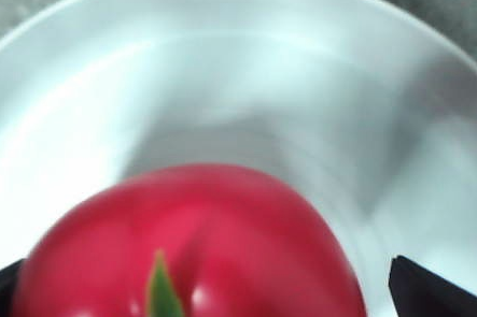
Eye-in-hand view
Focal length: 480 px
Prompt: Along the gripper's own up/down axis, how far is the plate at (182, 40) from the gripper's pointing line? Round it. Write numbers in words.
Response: Up five centimetres

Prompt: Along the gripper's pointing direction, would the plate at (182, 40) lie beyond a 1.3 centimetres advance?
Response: Yes

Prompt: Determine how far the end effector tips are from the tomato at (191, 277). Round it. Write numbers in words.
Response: Five centimetres

